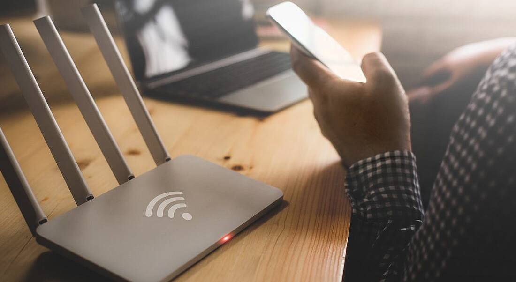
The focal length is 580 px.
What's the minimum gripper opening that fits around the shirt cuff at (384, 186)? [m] Approximately 0.075 meters
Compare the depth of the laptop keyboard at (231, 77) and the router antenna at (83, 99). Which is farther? The laptop keyboard
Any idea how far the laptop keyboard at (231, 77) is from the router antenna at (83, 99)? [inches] Approximately 14.6 inches
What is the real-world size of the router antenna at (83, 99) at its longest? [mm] Approximately 189 millimeters
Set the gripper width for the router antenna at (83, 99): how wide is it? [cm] Approximately 1.6 centimeters
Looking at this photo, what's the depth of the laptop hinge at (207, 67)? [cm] Approximately 98.1 centimeters
